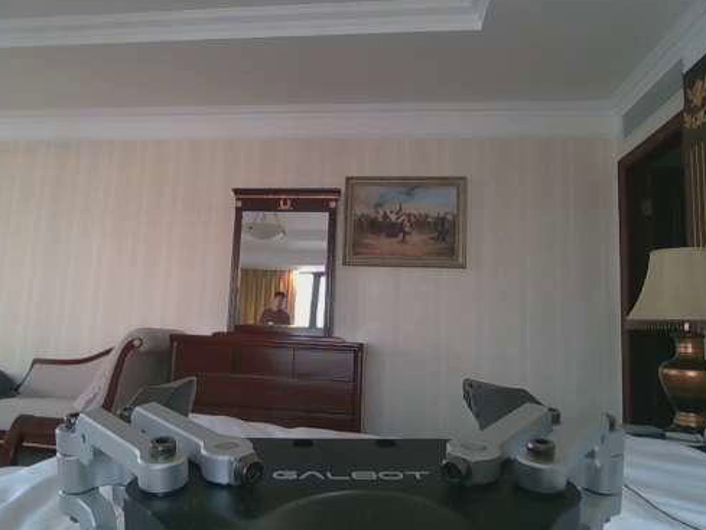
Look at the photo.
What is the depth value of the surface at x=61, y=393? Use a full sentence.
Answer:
Relative to the camera, the surface at x=61, y=393 sits at a depth of 3.61m.
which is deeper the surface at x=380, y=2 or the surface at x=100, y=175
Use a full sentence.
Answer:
For the surface at x=380, y=2 versus the surface at x=100, y=175, the deeper object is the surface at x=100, y=175.
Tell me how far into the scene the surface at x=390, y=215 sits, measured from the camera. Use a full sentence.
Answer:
Looking through the camera, the surface at x=390, y=215 is about 3.72m away.
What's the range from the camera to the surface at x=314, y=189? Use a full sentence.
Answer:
Measured from the camera, the surface at x=314, y=189 is 3.69m away.
